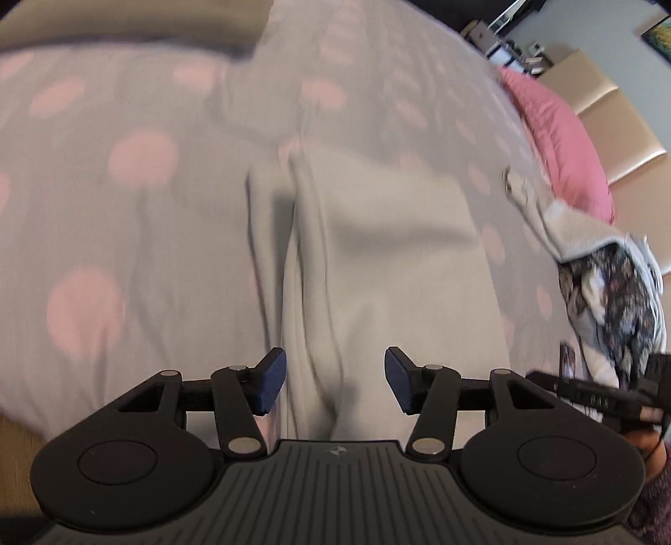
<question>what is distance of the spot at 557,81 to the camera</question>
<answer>1.214 m</answer>
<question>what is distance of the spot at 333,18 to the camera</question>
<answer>0.532 m</answer>
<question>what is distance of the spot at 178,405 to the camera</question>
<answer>0.074 m</answer>
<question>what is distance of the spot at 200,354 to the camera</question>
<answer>0.216 m</answer>
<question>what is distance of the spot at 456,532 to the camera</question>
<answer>0.036 m</answer>
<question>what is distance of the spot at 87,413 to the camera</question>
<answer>0.158 m</answer>
